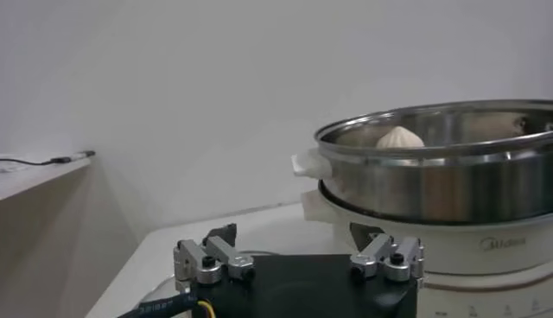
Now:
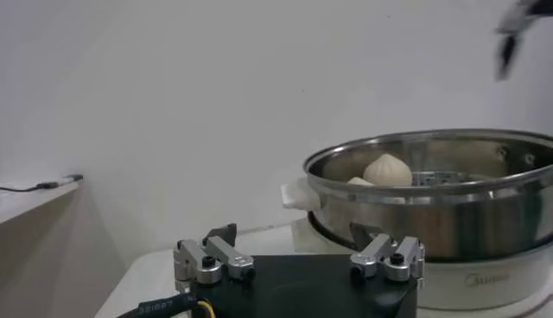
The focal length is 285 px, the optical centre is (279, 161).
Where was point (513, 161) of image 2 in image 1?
[533, 130]
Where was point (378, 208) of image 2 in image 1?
[390, 172]
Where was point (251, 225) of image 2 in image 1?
[260, 203]
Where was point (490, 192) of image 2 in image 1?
[507, 152]
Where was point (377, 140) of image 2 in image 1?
[390, 114]
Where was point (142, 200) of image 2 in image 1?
[153, 176]
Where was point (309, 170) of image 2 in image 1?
[321, 139]
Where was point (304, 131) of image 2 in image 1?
[315, 108]
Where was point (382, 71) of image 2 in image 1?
[396, 46]
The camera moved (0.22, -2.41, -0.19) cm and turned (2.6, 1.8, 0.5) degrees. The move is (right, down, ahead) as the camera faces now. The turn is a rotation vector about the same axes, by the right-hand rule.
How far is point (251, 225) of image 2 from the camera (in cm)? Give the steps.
In image 1: (260, 203)
Lens distortion: small
With the camera's turn undone = (260, 203) rotated by (-2.6, -1.8, -0.5) degrees = (251, 217)
Disparity in y = 217 - 225 = -8 px, too small to triangulate
Estimated depth ~ 72.0 cm
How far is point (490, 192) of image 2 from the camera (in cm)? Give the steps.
In image 1: (507, 152)
Lens distortion: small
With the camera's turn undone = (507, 152) rotated by (-2.6, -1.8, -0.5) degrees = (493, 163)
Disparity in y = 163 - 192 = -29 px
Pixels from centre = 163 - 161 = 2 px
Depth = (focal length * move down - pixels from centre * move ahead) / disparity = (285 * (-2.41) - 2 * (-0.19)) / (-29) = (-686.85 - (-0.38)) / (-29) = -686.47 / (-29) = 23.7 cm
